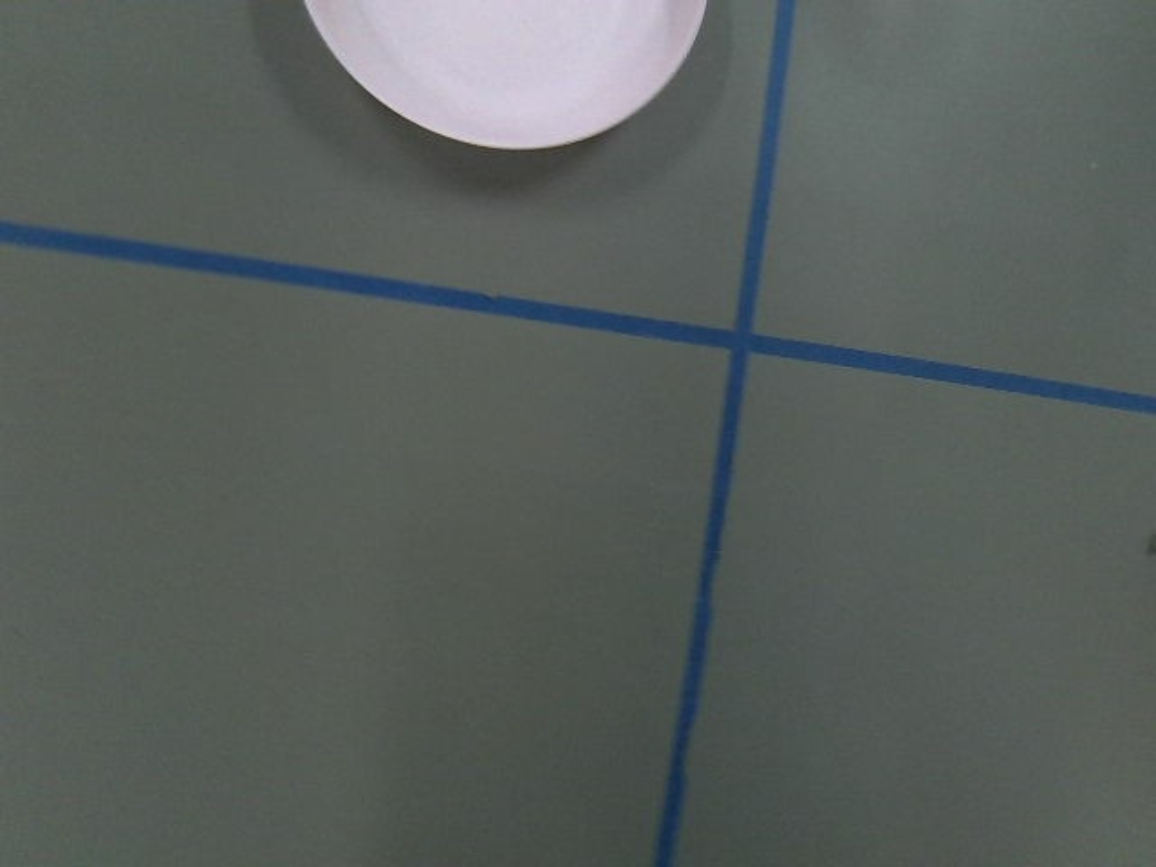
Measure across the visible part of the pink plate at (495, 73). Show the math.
Real size ~ 14.7 cm
Edges: (351, 74), (674, 74)
Size in the image = 674 - 351 = 323 px
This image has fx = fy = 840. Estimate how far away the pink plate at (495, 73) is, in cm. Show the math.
Depth = focal length * real size / size in the image = 840 * 14.7 / 323 = 38.2 cm
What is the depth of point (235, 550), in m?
0.385
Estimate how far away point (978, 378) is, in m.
0.459
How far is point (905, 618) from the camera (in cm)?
45.7
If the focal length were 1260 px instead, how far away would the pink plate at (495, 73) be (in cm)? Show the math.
Depth = focal length * real size / size in the image = 1260 * 14.7 / 323 = 57.3 cm
